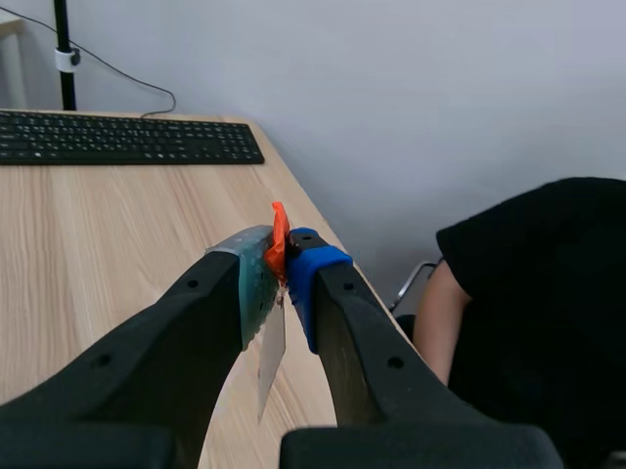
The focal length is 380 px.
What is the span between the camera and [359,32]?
0.689 m

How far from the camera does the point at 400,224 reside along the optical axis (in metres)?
0.924

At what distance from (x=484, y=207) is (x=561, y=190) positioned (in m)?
0.285

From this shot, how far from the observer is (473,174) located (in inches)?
31.84

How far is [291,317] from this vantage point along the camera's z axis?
514 millimetres

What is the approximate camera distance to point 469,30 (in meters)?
0.649

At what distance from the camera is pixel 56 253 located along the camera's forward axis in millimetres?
462

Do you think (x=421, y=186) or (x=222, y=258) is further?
(x=421, y=186)

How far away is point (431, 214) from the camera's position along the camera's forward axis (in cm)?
88.8

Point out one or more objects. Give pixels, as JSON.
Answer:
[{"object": "metal strip", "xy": [272, 358]}]

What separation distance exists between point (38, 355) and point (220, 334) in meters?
0.395

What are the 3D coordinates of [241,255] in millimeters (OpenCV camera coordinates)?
(-21, 6, 104)

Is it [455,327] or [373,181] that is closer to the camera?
[455,327]

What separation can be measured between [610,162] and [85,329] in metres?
0.913

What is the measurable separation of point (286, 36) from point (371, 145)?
0.271 metres

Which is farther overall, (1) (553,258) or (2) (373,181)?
(2) (373,181)

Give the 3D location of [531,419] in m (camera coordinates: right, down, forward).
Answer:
(0.330, 0.290, 0.586)

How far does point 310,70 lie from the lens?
0.747 metres
